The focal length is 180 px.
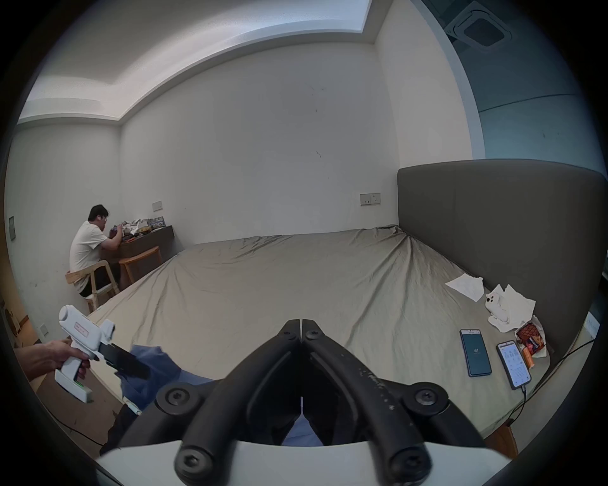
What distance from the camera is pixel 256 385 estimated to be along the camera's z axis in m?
0.051

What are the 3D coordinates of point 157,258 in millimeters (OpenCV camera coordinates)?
(-1374, 135, 1311)

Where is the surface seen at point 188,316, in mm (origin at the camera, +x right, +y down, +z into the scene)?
(-454, 285, 572)

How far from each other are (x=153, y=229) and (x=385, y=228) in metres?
2.334

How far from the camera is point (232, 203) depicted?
1.503 m

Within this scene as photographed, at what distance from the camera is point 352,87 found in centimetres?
111.3

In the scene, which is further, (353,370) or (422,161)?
(422,161)

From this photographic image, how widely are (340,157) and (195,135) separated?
138.3 cm

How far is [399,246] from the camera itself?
101.9 centimetres

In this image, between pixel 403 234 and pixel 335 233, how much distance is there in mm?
545

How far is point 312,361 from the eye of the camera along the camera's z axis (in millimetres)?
73

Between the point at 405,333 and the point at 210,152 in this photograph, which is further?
the point at 210,152

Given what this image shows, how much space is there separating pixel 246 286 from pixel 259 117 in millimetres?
1358

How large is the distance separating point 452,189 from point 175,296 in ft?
4.693

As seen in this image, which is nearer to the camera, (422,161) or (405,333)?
(405,333)

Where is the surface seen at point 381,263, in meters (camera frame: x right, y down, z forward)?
(0.384, 0.097, 0.844)

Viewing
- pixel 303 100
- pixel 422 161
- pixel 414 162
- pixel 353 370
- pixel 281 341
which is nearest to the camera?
pixel 353 370

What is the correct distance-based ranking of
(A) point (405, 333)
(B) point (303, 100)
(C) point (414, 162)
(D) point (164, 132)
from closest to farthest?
(A) point (405, 333) < (C) point (414, 162) < (B) point (303, 100) < (D) point (164, 132)

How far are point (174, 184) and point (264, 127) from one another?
1.084 meters

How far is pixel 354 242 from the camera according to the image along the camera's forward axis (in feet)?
3.898

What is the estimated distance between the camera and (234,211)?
1.525 metres

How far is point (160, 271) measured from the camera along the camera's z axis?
1.015 meters

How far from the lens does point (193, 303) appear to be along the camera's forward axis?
657 mm
